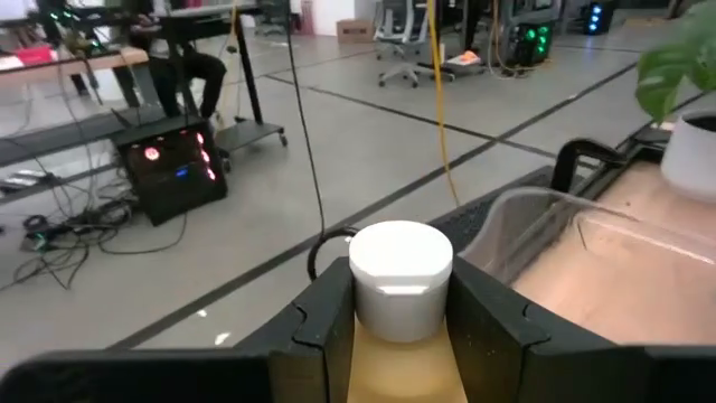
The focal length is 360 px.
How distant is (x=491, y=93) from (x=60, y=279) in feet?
12.333

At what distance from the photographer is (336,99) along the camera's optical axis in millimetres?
3917

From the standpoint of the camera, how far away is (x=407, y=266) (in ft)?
0.295

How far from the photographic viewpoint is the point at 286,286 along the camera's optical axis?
1567mm

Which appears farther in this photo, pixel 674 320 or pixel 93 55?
pixel 93 55

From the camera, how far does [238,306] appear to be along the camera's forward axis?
58.65 inches

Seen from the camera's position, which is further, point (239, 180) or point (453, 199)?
point (239, 180)

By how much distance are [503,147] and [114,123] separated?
2508 mm

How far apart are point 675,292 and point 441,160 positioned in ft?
7.409

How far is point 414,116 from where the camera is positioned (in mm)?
3276

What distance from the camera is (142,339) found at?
1372 mm

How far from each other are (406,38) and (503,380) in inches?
180.53

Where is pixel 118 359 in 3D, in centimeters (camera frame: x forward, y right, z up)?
(3.5, -2.4, -1.5)

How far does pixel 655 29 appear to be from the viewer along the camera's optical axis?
194.83 inches

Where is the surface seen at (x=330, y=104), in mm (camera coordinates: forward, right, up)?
(3766, -315, 1042)

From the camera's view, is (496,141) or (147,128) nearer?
(147,128)

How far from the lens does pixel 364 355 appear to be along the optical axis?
10.1cm

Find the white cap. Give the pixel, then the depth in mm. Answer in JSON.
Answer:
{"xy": [401, 274], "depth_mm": 88}
